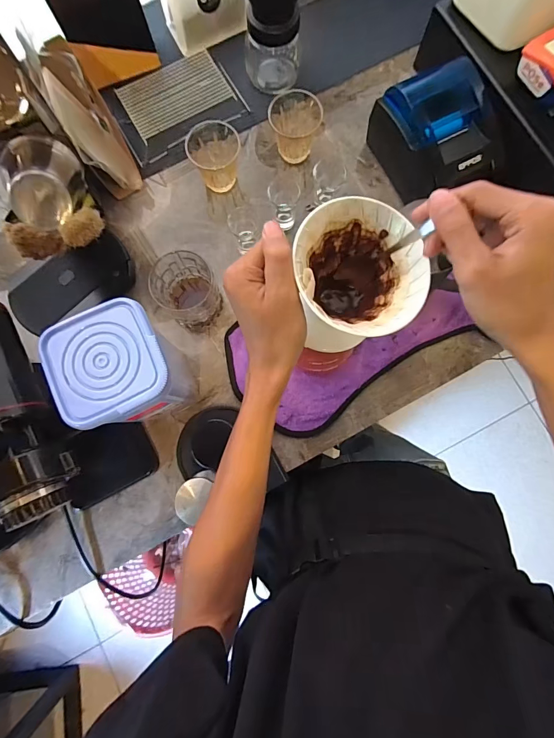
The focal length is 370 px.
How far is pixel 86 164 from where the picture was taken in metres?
0.528

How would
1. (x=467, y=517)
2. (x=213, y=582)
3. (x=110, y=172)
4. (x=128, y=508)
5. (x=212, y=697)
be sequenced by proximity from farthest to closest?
1. (x=110, y=172)
2. (x=128, y=508)
3. (x=467, y=517)
4. (x=213, y=582)
5. (x=212, y=697)

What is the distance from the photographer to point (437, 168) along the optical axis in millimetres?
497

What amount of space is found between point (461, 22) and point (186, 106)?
0.397 m

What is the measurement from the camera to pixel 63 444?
0.489m

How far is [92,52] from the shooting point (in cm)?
56.2

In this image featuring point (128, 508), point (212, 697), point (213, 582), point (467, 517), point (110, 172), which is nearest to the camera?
point (212, 697)

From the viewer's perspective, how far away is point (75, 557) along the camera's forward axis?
19.59 inches

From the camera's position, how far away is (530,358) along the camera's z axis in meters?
0.252

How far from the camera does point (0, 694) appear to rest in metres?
1.315

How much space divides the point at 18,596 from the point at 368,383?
0.551m

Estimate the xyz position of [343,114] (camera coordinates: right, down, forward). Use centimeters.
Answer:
(10.7, -40.8, 59.3)

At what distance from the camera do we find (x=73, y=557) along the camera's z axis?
49.7 centimetres

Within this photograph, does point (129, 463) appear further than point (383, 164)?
No

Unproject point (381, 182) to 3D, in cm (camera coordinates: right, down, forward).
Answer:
(16.3, -29.2, 58.0)

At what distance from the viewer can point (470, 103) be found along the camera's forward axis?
19.02 inches

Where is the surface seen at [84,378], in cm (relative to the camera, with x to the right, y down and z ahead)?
(-18.0, 0.9, 34.5)

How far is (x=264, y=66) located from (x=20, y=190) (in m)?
0.444

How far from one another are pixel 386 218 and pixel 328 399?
271 millimetres

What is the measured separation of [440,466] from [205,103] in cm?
66.6

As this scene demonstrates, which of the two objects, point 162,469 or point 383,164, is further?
point 383,164

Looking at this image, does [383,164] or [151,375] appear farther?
[383,164]

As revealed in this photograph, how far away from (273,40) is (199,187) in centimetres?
22.9
